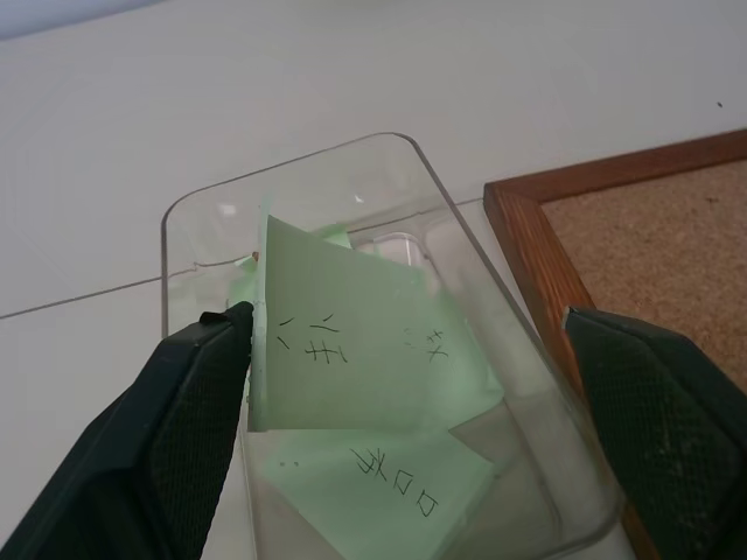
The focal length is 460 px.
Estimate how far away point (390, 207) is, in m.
0.23
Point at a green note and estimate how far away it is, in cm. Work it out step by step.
Location: (390, 496)
Endpoints: (284, 495), (482, 495)
Size in pixels = 482 - 284 = 198 px
True size ≈ 6.6 cm
Distance = focal length × true size / size in pixels = 460 × 6.6 / 198 = 15.3 cm
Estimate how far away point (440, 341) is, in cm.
16.0
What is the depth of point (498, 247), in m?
0.20
